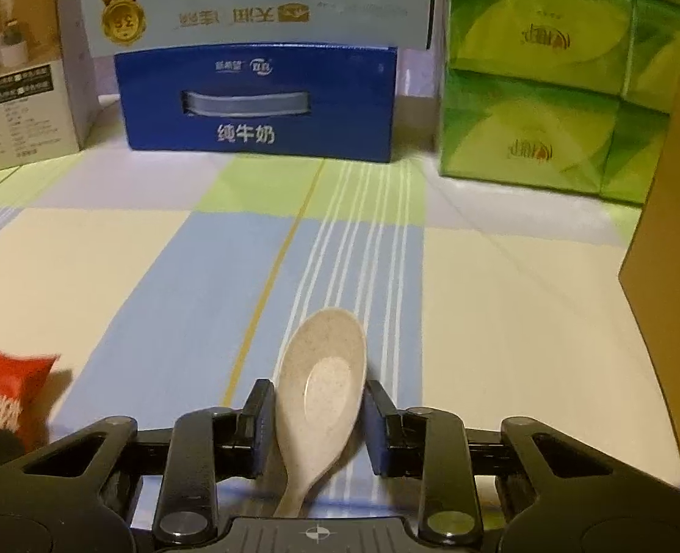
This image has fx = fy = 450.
farther of the spot at <374, 253> and the beige spoon located at <321, 398>: the spot at <374, 253>
depth diff the spot at <108, 3> - the spot at <418, 318>: 0.07 m
the spot at <418, 318> ↔ the beige spoon located at <321, 398> distance: 0.08 m
est. distance the spot at <374, 253> to the spot at <560, 421>: 0.13 m
depth order the spot at <72, 129> vs the spot at <417, 374> - farther: the spot at <72, 129>
